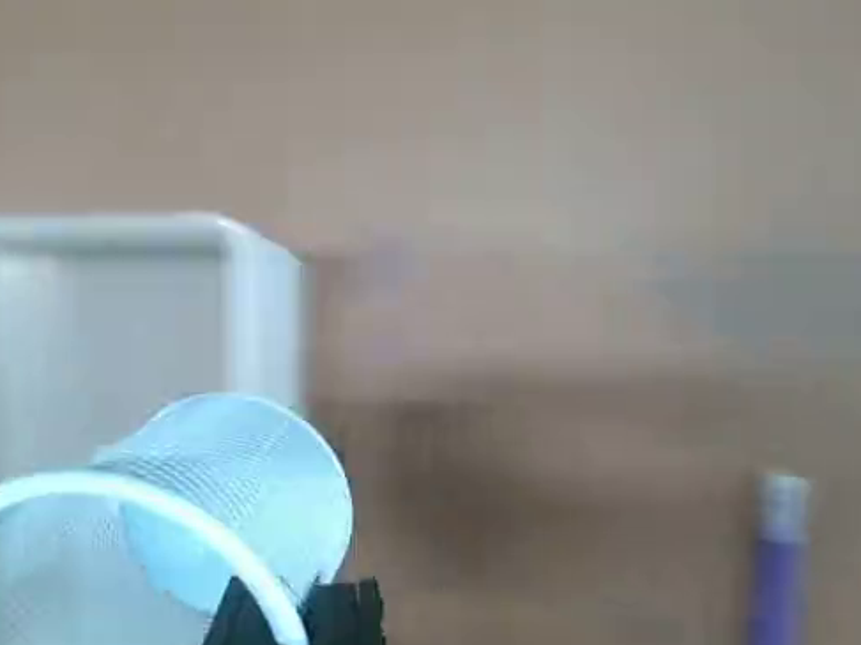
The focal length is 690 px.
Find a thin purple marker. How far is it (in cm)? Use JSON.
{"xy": [782, 538], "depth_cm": 35.3}
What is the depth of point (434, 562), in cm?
41.0
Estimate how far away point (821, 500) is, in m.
0.353
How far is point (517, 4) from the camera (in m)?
0.354
